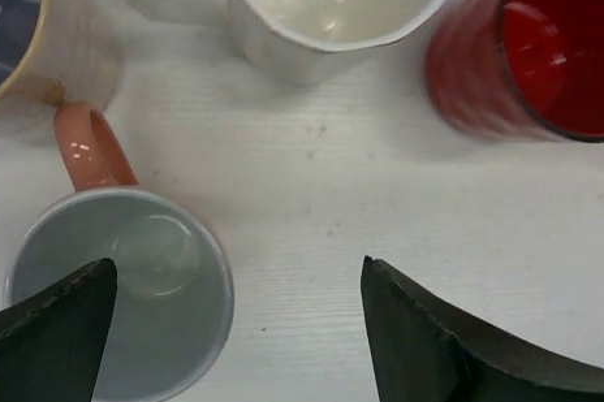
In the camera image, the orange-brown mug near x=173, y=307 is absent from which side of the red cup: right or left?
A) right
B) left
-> A
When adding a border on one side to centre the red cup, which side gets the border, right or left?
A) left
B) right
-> B
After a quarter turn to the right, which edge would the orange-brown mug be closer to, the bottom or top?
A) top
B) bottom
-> A
